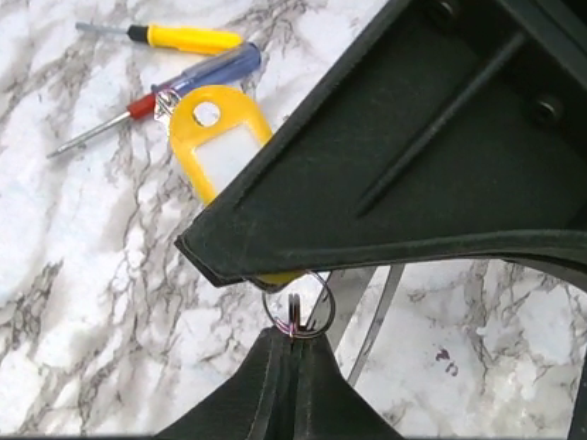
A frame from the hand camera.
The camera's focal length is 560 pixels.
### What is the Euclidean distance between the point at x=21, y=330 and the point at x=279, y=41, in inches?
About 12.6 inches.

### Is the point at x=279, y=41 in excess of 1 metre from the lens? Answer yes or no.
No.

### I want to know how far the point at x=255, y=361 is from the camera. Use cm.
About 11.5 centimetres.

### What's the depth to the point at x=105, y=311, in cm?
About 39.7 centimetres.

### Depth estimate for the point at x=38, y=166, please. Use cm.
About 45.7 centimetres.

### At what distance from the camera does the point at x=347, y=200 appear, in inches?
About 4.7 inches.

